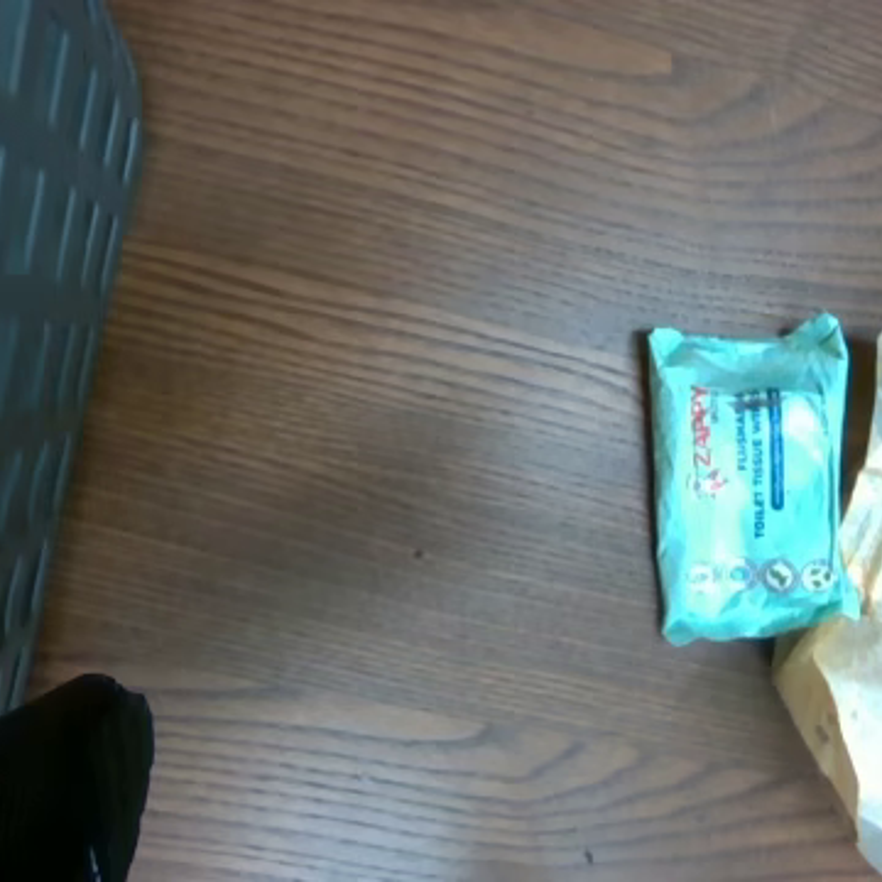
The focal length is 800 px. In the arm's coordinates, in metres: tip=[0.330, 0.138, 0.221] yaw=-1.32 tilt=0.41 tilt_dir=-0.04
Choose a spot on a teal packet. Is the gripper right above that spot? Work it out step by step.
Teal packet: pixel (746, 393)
Spot straight below the gripper: (449, 489)
Offset right in the image ≈ 0.113 m
Offset up in the image ≈ 0.040 m
Image right, in the arm's axes = (cos(yaw), sin(yaw)) = (cos(-1.32), sin(-1.32)) = (0.248, -0.969)
Image up, in the arm's axes = (-sin(yaw), cos(yaw)) = (0.969, 0.248)
Move = offset right × image right + offset up × image up = 0.113 × (0.248, -0.969) + 0.040 × (0.969, 0.248) = (0.067, -0.100) m
Target = tip + move = (0.330, 0.138) + (0.067, -0.100) = (0.397, 0.038) m
Distance to move = √(0.067² + (-0.100)²) = 0.120 m
Lined up (within 0.02 m)? 0.120 ≥ 0.02, so no
